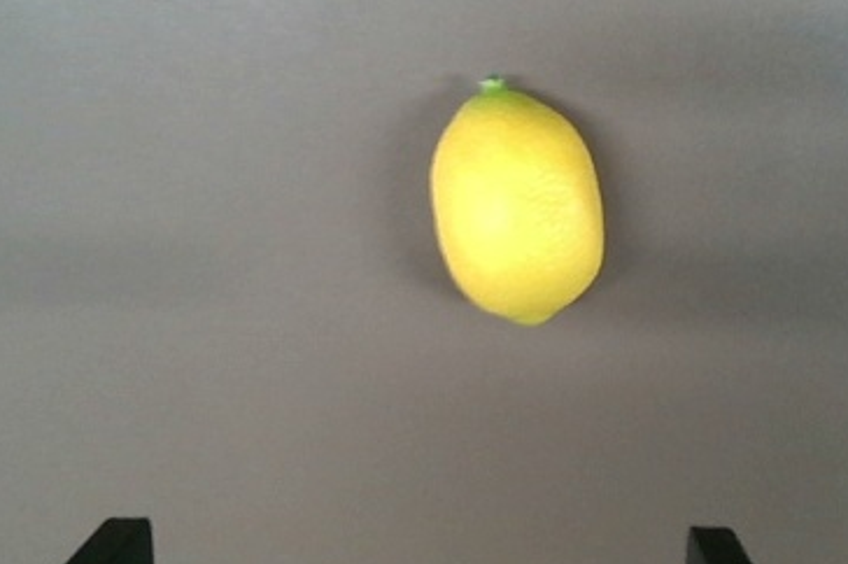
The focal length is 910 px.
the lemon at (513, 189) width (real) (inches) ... 2
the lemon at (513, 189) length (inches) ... 4
